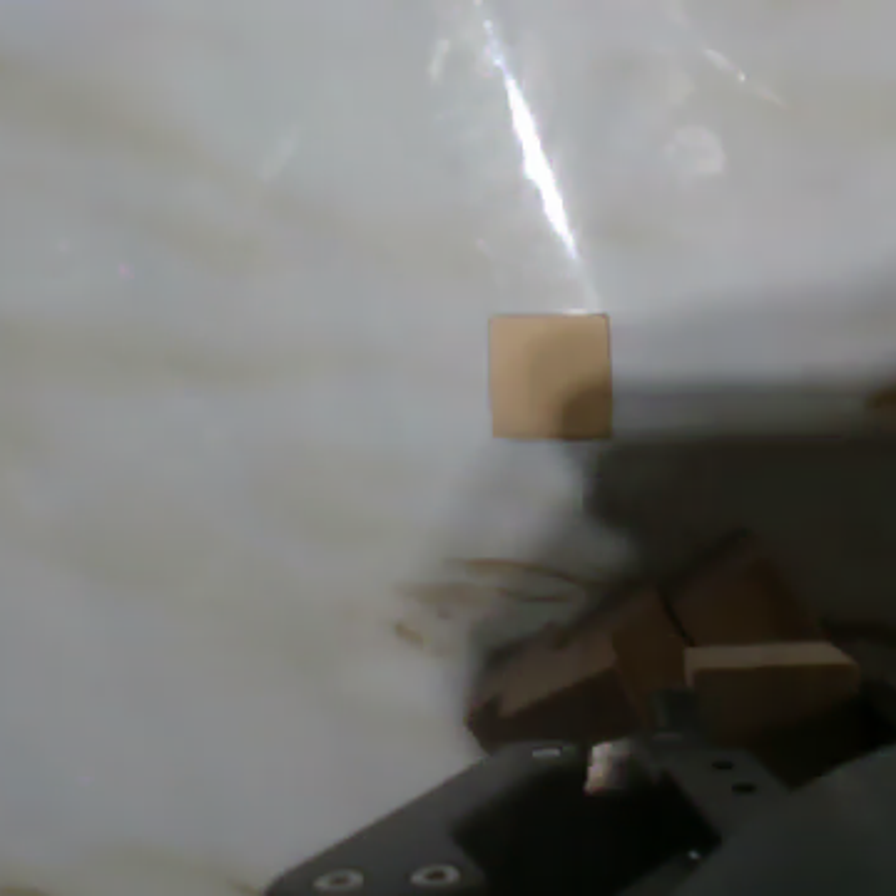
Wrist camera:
Measure the width of the block near (548,347) from the image. Measure in meters.
=> around 0.029 m
Guess how far the block near (548,347) is from the lens. Measure in meters.
=> around 0.276 m
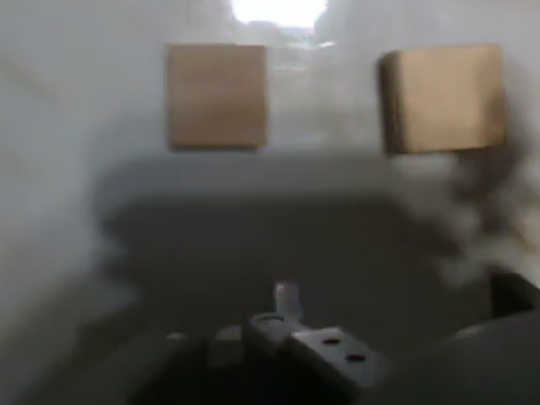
Guess how far the block near (216,86) is from the lens. Measure in meters.
=> around 0.239 m
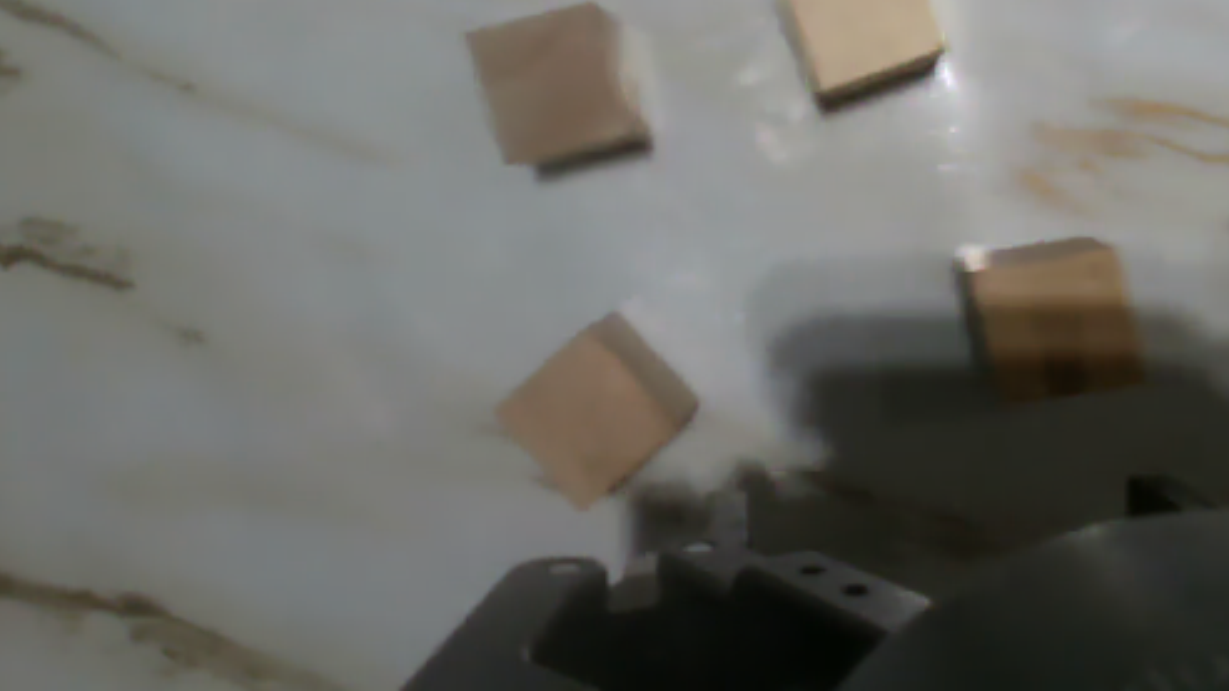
Guess how far the block near (602,407) is from the lens. Measure in meters.
=> around 0.243 m
